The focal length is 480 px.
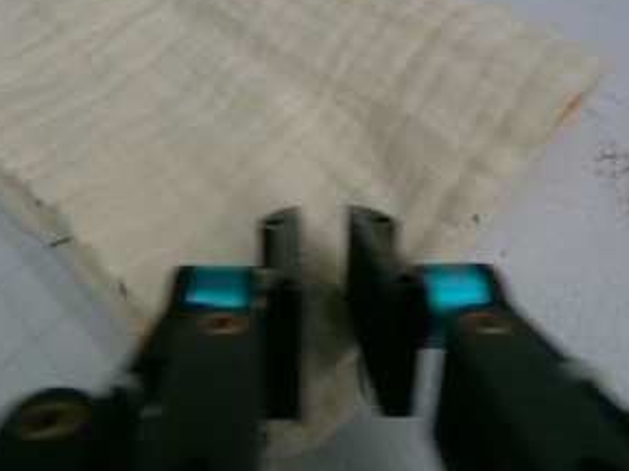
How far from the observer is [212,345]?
62 mm

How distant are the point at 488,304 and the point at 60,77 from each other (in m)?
0.143

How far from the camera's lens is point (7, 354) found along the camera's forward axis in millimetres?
103

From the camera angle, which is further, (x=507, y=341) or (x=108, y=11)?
(x=108, y=11)

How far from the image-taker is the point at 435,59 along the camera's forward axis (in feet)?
0.430

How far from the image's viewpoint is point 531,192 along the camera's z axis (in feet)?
0.432

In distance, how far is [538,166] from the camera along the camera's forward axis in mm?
136

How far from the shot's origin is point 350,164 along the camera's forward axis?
0.388ft

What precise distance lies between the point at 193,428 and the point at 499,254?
0.095 meters

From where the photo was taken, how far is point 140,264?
115 mm

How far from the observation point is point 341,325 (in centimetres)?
9.4

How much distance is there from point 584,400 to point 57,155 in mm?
135

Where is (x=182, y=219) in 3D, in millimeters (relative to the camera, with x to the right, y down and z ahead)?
(-34, -4, 121)

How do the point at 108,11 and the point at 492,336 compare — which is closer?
the point at 492,336

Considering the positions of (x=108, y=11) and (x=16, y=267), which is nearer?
(x=16, y=267)

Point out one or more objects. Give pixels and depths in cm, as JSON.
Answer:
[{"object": "cloth", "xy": [228, 101], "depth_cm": 13.9}]

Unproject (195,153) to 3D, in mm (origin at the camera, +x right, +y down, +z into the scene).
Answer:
(-34, -23, 131)

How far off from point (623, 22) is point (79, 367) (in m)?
0.199
